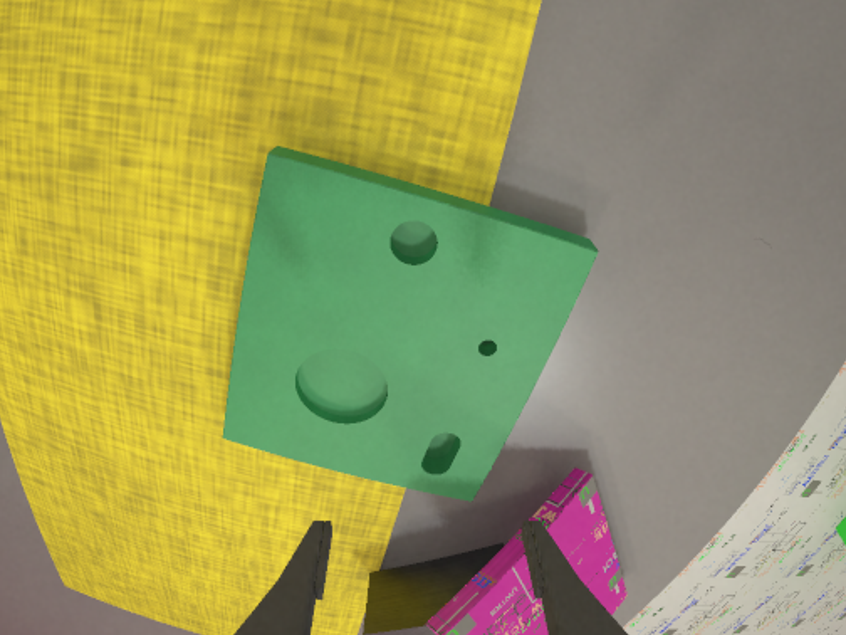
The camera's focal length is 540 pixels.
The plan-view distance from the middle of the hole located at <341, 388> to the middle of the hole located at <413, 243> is 7.2 centimeters.
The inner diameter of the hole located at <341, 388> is 3.9 centimeters.
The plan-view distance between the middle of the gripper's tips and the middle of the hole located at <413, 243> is 6.1 centimeters.
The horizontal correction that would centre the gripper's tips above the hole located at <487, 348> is 2.8 centimeters.
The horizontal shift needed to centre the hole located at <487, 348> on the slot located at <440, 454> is 6.0 centimeters.
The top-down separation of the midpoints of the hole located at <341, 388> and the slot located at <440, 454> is 5.6 centimeters.
